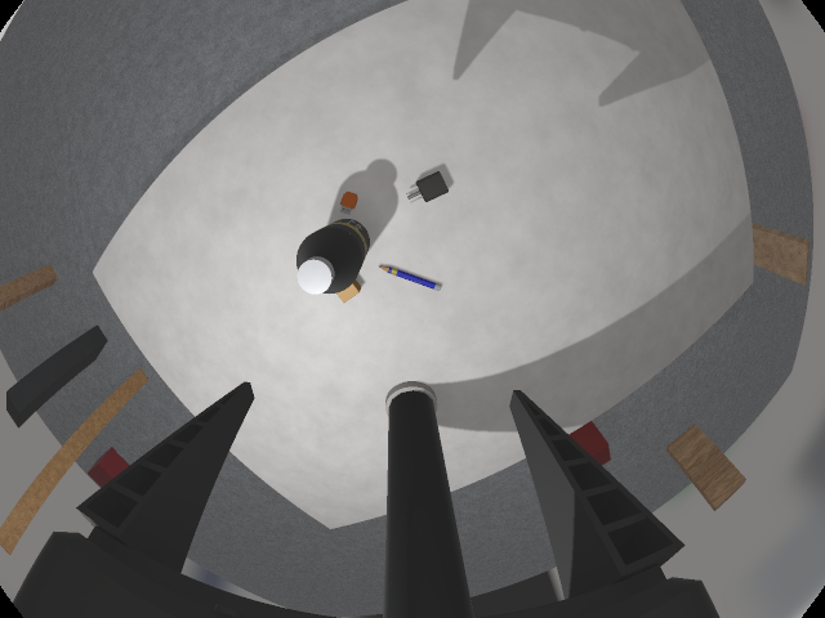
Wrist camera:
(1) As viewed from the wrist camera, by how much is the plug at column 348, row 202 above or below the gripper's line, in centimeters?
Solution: Moving 6.2 centimetres up aligns it.
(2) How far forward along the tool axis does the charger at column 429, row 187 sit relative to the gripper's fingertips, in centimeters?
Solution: Estimated 31.4 centimetres.
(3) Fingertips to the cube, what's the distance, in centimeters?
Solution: About 32.2 centimetres from the cube.
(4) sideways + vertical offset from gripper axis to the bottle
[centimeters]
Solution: 5.4 centimetres to the left and 2.0 centimetres up should do it.
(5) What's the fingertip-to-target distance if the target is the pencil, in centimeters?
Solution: Looks like 33.5 centimetres.
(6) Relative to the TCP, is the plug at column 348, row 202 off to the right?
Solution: no
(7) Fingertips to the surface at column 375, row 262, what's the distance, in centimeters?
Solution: About 34.1 centimetres.
